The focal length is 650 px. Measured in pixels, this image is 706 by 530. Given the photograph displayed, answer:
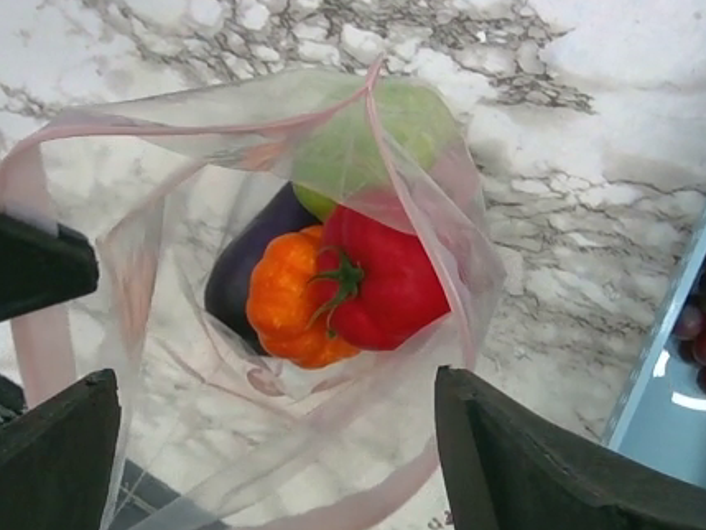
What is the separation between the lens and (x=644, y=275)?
42.0cm

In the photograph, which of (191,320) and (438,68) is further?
(191,320)

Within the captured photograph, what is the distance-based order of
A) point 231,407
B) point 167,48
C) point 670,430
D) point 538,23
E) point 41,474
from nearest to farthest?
point 41,474 < point 670,430 < point 538,23 < point 231,407 < point 167,48

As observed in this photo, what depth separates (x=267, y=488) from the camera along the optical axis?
46.4cm

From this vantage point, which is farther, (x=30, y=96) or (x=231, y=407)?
(x=30, y=96)

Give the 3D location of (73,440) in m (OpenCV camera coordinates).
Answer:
(-0.052, 0.032, 0.114)

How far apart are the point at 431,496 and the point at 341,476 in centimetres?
6.5

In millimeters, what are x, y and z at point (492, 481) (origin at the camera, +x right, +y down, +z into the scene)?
(23, 36, 106)

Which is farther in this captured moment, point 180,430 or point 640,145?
point 180,430

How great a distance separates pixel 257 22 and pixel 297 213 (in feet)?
0.626

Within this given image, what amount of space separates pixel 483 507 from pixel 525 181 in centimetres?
35.7

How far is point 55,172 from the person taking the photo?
0.539 m

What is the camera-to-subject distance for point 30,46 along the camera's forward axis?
556mm

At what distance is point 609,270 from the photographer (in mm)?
425

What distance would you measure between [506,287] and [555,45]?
164 millimetres

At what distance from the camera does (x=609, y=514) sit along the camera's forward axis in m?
0.067

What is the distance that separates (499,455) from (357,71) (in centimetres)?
41.3

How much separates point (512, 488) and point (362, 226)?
0.708ft

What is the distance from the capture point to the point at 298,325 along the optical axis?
0.350m

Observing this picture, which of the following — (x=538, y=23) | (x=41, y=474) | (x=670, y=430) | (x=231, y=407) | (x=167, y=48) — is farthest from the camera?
(x=167, y=48)

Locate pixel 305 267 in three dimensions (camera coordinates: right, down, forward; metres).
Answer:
(-0.026, 0.002, 0.348)

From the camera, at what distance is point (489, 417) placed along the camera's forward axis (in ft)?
0.362

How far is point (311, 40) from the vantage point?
490 mm
